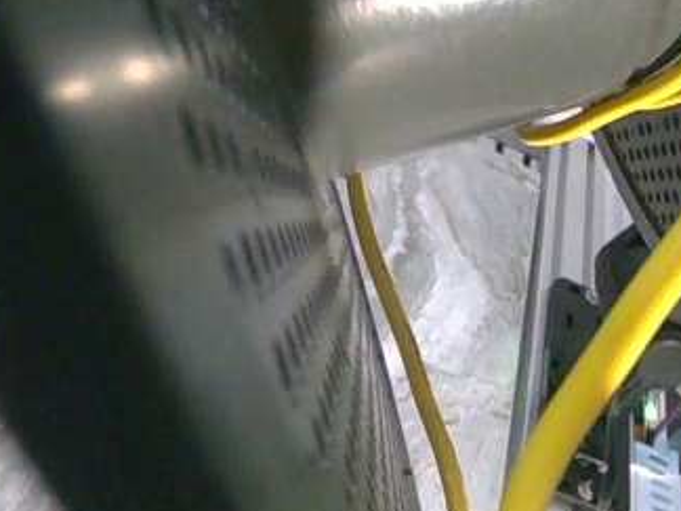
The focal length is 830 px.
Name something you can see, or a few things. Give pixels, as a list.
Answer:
- yellow cord (642,333)

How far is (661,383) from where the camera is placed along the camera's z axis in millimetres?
532

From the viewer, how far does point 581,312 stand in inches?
25.33

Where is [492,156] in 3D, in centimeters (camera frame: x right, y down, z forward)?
(14.0, -9.0, 74.9)

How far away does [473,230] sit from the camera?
675 millimetres

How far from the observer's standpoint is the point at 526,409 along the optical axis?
1.884ft

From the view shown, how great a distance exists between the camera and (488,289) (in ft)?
2.088

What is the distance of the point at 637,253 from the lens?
50.5cm

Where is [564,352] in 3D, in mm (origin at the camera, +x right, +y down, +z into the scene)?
(169, 73, 607)

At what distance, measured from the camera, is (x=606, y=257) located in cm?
52.4

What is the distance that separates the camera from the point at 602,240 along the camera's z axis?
725mm
